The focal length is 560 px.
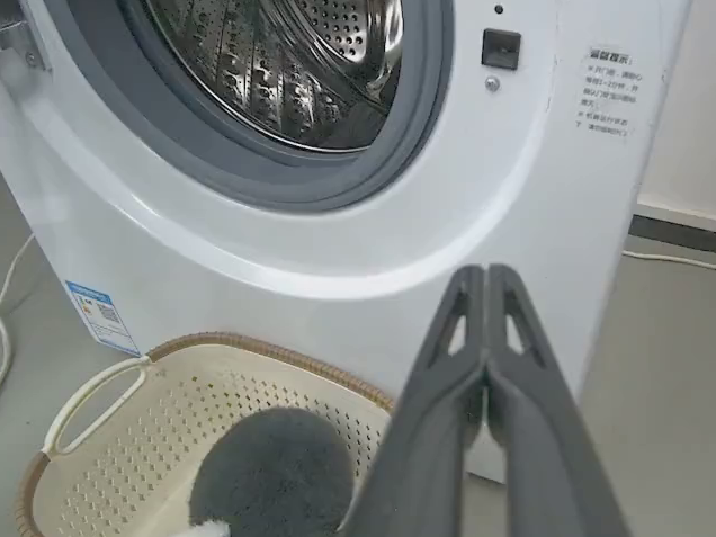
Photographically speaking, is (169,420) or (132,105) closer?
(132,105)

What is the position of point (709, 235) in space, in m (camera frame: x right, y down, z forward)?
(0.572, -0.053, 0.809)

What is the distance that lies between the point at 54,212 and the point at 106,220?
0.078 metres

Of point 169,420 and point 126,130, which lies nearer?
point 126,130

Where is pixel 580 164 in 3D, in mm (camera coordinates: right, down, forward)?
(132, -62, 309)

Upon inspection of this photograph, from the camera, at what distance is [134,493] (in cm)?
61.8

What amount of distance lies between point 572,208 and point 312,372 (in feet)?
1.082

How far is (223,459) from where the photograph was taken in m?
0.543

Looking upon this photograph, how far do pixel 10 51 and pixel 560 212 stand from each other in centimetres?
47.2

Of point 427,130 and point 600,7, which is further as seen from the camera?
point 427,130

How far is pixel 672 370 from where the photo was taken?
675 millimetres

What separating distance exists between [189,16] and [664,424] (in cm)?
69.3

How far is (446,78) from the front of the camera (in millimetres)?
346

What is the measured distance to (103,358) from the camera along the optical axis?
81.0 cm

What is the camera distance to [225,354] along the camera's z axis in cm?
61.3

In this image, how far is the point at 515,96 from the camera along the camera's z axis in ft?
1.059

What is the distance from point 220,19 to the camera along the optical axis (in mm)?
579

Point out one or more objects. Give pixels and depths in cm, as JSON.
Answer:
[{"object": "grey door seal", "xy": [239, 175], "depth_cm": 50.1}]
